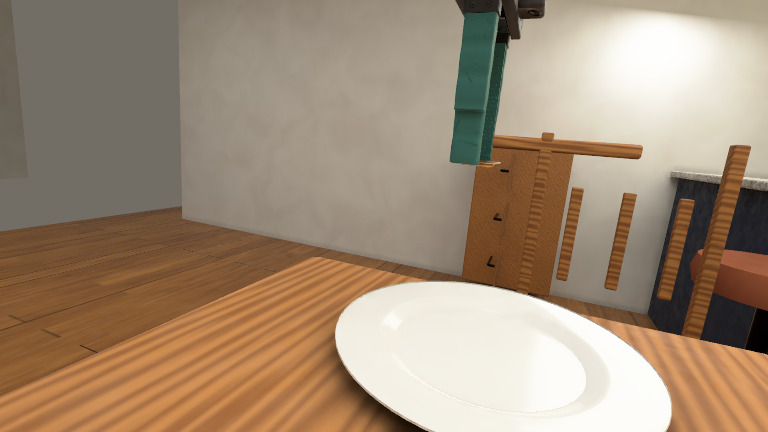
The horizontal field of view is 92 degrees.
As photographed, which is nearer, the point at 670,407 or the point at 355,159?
the point at 670,407

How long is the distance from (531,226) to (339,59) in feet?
7.879

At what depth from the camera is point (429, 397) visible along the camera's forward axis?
243 millimetres

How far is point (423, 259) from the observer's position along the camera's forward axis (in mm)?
2905

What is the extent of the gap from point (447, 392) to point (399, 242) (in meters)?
2.701

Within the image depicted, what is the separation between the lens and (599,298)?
2477 millimetres

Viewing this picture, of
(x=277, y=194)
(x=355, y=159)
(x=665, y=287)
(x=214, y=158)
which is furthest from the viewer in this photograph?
(x=214, y=158)

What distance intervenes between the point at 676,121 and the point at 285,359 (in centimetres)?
268.5

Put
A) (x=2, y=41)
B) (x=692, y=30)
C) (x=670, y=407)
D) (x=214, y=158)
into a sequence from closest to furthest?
(x=670, y=407)
(x=692, y=30)
(x=214, y=158)
(x=2, y=41)

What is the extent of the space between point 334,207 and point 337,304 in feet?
9.079

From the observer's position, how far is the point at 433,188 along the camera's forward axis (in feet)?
9.161

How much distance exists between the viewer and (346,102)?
2.956 m

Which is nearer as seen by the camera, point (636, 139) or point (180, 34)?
point (636, 139)

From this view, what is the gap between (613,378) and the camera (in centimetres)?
28.2

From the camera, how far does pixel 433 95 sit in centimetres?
269.2

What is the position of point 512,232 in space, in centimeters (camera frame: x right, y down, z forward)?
(76.9, 9.9, 223.9)

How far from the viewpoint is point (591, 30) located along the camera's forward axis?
2277 mm

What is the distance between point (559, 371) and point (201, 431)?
0.260m

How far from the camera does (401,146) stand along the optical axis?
283.9 cm

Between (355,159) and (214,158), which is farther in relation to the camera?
(214,158)

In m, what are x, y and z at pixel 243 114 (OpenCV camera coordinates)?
(-1.258, -0.909, 3.351)

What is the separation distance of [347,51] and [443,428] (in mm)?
3033

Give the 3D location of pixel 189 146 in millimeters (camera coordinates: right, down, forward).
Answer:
(-1897, -678, 3651)
